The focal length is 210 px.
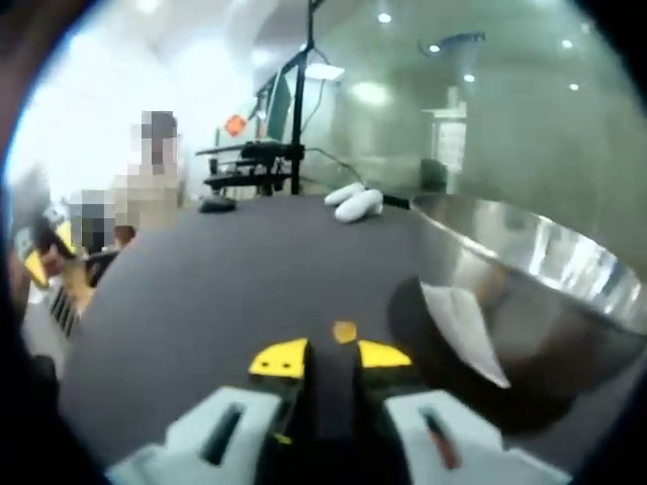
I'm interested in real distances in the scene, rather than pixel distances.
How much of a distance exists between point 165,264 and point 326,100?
1089 mm

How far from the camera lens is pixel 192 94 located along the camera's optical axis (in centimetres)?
222.7

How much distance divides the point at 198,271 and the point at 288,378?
0.18 metres

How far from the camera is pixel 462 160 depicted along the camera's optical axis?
44.2 centimetres

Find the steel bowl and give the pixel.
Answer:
(526, 293)

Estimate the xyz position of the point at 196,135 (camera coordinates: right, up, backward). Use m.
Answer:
(-2.254, 1.797, -2.637)

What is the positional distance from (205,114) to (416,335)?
3903 mm

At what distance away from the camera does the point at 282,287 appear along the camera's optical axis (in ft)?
0.60

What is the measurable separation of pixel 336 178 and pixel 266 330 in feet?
3.12

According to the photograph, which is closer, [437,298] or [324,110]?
[437,298]

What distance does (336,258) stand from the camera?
241 millimetres

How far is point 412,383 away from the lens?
0.06 meters

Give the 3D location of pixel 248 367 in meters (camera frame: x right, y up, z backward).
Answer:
(-0.050, -0.072, -0.102)

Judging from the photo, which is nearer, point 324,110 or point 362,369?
point 362,369

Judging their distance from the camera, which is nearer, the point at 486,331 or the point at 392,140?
the point at 486,331

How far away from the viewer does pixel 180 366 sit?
0.09m

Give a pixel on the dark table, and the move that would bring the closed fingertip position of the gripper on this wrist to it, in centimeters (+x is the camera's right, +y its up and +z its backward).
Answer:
[202,293], offset (-12.8, 1.1, -3.3)

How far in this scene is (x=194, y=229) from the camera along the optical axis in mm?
312

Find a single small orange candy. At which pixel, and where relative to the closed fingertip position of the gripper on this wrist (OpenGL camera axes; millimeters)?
(345, 330), offset (-3, -1, -3)

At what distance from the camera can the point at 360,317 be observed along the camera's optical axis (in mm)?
152
